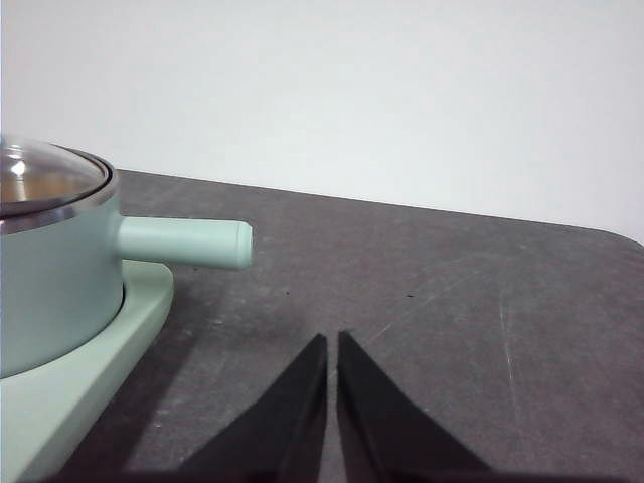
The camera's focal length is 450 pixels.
- Is the spot at <154, 323> nearer to the camera than the spot at <6, 344>, or the other way round?
- the spot at <6, 344>
- Is the spot at <438, 74> nearer to the camera than the steamer at <51, 282>, or the other way round?
- the steamer at <51, 282>
- Is the spot at <404, 185> nearer to the camera than the spot at <456, 362>, or the other way round?
- the spot at <456, 362>
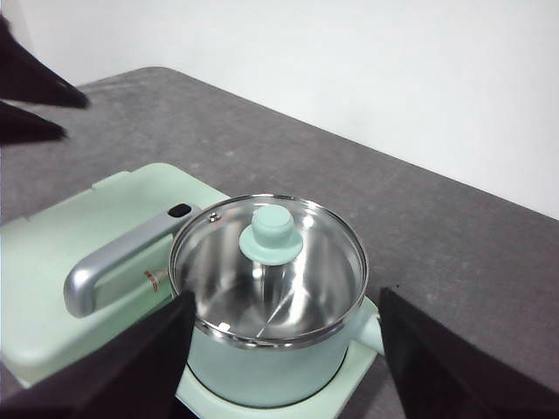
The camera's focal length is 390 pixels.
- Is the steel handle at <112, 257> nearer to the camera than the spot at <139, 191>, or the other way round?
- the steel handle at <112, 257>
- Is the spot at <353, 95> nearer to the camera than the spot at <153, 256>, or the other way round?
- the spot at <153, 256>
- Is the spot at <196, 230> nearer to the camera than the spot at <233, 88>, or the other way round?
- the spot at <196, 230>
